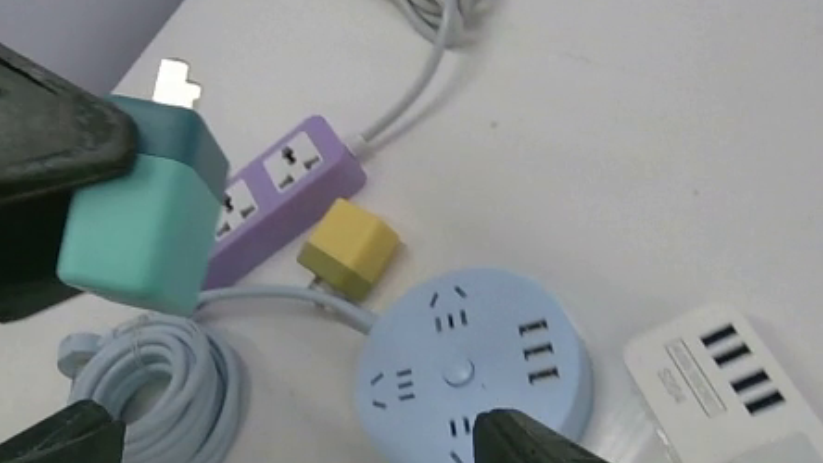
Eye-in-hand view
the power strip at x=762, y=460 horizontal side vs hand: right
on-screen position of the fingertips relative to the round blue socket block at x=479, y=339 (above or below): below
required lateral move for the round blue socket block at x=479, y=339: right
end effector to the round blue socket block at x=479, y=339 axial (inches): 5
